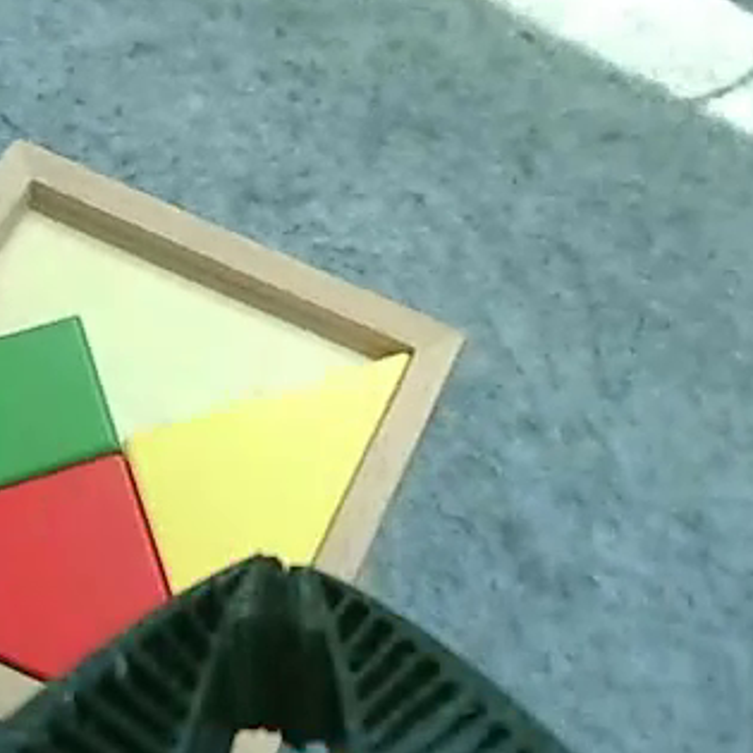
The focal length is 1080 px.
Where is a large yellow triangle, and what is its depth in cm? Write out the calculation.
Pixel: (247, 479)
Endpoints: (264, 397), (313, 554)
Apparent span = √((313 − 264)² + (554 − 397)²) = 164 px
Actual span ≈ 3.7 cm
Distance from the camera = focal length × actual span ÷ apparent span = 1080 × 3.7 ÷ 164 = 24.4 cm
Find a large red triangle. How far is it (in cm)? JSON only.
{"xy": [34, 570], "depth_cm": 21.6}
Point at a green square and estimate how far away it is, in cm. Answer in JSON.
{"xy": [20, 407], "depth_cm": 22.8}
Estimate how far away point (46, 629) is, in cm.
21.2
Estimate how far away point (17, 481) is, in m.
0.223
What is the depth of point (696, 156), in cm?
29.3
